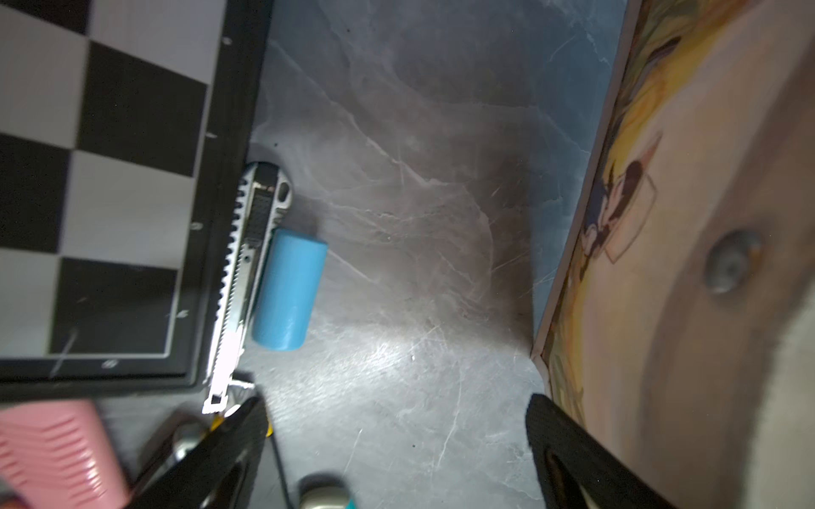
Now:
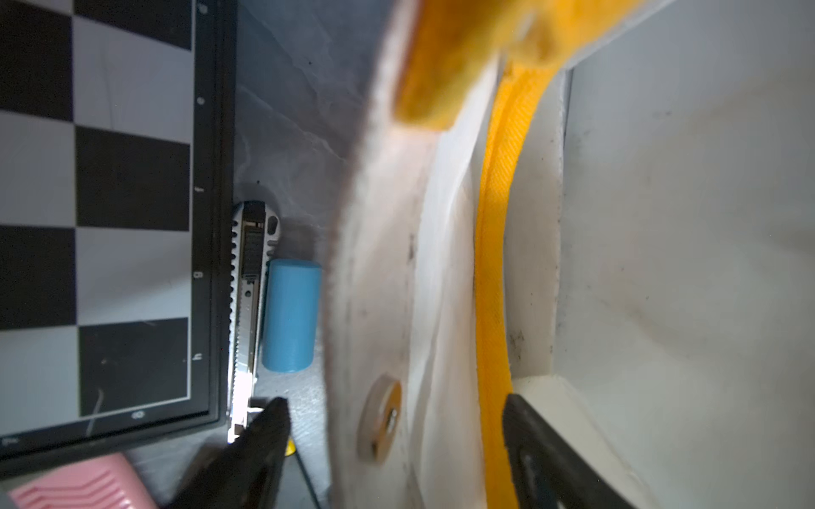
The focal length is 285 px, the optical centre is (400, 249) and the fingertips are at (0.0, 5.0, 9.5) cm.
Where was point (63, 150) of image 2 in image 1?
[72, 64]
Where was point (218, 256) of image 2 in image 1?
[220, 212]
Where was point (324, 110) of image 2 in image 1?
[355, 83]
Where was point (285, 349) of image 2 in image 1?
[279, 324]
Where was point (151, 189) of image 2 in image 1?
[160, 125]
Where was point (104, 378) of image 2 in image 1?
[79, 317]
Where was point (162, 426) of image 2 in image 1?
[133, 381]
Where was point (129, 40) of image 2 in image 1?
out of view
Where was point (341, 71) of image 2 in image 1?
[380, 46]
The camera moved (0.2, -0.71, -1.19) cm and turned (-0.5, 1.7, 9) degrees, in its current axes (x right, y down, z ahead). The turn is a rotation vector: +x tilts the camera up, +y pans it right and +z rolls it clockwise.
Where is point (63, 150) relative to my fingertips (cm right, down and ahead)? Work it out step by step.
Same point in image 1: (72, 64)
Lens distortion: small, but non-square pixels can throw off triangulation
Depth by eye ≈ 10.4 cm
Right of the camera ≈ -12.3 cm
Down from the camera ≈ -3.4 cm
From the fingertips = (right, down, depth) - fingertips = (-12.3, -3.4, 10.4) - (0.0, 5.0, 9.5) = (-12.3, -8.4, 0.9) cm
Would closing now pinch that exact spot? no
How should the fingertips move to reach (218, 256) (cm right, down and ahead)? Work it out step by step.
Same point in image 1: (220, 212)
Lens distortion: small, but non-square pixels can throw off triangulation
Depth by eye ≈ 13.1 cm
Right of the camera = (x - centre x) · depth / focal length = (218 - 400) · 13.1 / 285 = -8.4 cm
Down from the camera = (y - centre y) · depth / focal length = (256 - 249) · 13.1 / 285 = 0.3 cm
From the fingertips = (right, down, depth) - fingertips = (-8.4, 0.3, 13.1) - (0.0, 5.0, 9.5) = (-8.4, -4.7, 3.6) cm
Would closing now pinch that exact spot? no
